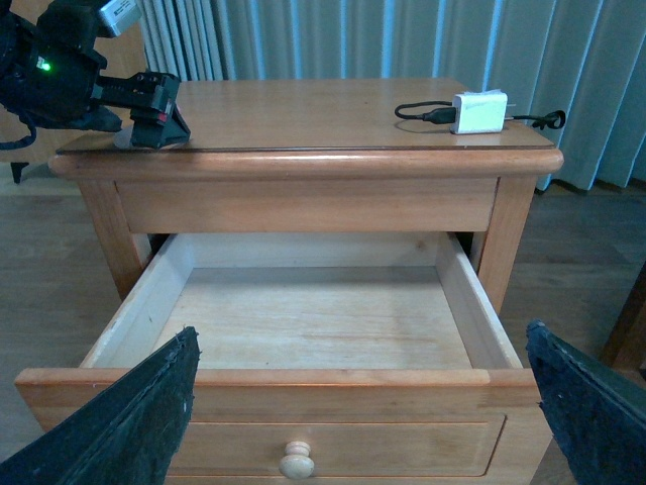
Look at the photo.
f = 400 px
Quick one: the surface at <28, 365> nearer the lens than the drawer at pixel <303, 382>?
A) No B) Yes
A)
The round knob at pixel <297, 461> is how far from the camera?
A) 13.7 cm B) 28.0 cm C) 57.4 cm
B)
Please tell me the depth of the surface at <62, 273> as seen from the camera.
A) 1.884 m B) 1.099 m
B)
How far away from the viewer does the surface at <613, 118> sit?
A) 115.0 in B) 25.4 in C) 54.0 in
C)
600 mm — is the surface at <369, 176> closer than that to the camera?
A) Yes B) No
A)
